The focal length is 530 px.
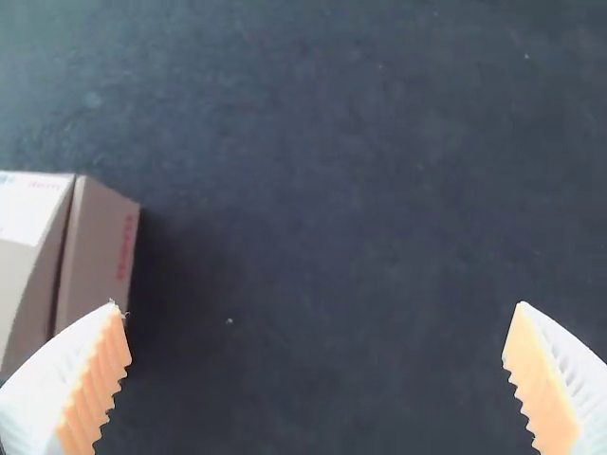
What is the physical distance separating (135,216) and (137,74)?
11.9 cm

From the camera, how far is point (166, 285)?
0.341 metres

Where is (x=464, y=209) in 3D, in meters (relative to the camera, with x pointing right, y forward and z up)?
(0.102, 0.337, 0.020)

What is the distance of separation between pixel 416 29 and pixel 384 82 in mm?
56

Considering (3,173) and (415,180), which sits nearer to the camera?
(3,173)

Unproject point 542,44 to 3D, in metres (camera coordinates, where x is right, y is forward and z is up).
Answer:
(0.187, 0.355, 0.158)

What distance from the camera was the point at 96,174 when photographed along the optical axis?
1.178 feet

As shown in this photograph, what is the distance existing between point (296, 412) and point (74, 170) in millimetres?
242

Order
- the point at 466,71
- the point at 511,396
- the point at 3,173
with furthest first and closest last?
the point at 466,71 → the point at 511,396 → the point at 3,173

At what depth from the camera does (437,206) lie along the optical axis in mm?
338

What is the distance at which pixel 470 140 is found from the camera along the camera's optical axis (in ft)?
1.130

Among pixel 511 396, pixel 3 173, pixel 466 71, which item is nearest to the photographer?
pixel 3 173

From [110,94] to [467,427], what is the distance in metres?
0.359

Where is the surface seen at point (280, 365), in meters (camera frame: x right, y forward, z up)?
(-0.019, 0.328, -0.081)

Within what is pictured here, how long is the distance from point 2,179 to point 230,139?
165 mm

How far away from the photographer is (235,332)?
33.3 cm

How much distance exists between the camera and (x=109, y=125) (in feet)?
1.199

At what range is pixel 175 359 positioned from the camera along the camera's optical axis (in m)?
0.332

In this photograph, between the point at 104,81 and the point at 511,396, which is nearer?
the point at 511,396

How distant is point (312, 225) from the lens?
0.341 m

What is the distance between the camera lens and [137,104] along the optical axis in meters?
0.366

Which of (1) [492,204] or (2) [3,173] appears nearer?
(2) [3,173]

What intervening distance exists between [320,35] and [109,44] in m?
0.177
